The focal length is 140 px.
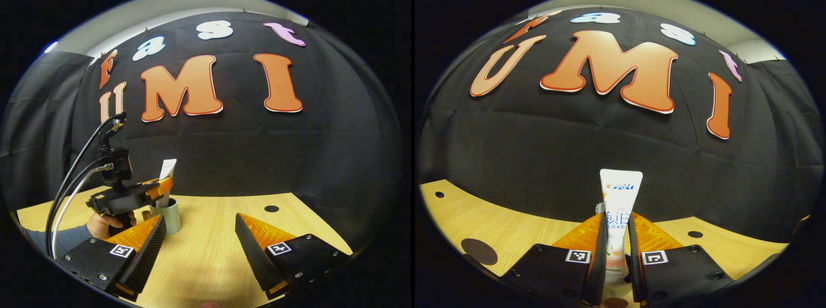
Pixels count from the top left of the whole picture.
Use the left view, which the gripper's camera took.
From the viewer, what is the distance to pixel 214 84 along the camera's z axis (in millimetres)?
455

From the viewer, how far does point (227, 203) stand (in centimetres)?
49.6

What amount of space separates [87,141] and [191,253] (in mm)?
1008

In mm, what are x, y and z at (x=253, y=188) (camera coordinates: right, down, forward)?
(199, 162, 527)

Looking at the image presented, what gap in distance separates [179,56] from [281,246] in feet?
2.338

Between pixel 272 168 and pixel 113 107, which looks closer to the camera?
pixel 272 168

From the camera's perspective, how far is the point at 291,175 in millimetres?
468

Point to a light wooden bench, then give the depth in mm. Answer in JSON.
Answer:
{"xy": [214, 252], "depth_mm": 231}

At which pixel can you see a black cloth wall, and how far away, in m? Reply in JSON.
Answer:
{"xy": [307, 149], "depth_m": 0.425}

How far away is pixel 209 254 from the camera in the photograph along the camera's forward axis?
0.744ft

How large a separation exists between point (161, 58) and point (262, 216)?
85.4 centimetres

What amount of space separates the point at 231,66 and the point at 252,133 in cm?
31.0

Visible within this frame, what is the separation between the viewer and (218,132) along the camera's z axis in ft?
1.648

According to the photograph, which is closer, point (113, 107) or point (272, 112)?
point (272, 112)

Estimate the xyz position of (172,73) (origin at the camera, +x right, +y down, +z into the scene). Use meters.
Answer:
(-0.134, -0.400, 0.483)

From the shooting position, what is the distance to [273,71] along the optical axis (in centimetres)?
37.9

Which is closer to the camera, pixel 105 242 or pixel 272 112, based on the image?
pixel 105 242

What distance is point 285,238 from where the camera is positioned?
0.077 metres

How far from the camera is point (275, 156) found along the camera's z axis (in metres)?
0.470
